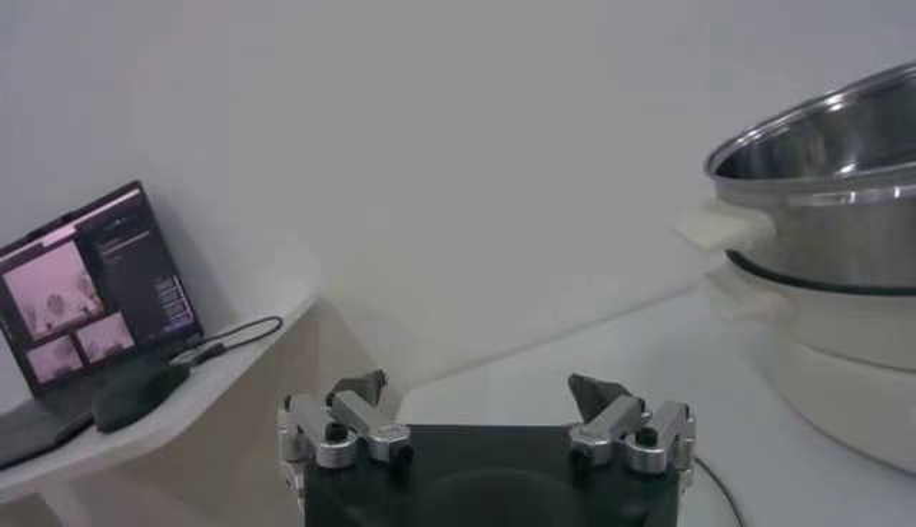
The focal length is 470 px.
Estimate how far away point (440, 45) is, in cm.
61.1
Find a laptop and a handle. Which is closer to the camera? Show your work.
Laptop: pixel (96, 311), depth ≈ 74.7 cm
Handle: pixel (723, 228), depth ≈ 32.8 cm
Depths: 32.8 < 74.7
Closer to the camera: handle
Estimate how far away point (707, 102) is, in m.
0.592
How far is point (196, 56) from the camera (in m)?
0.652
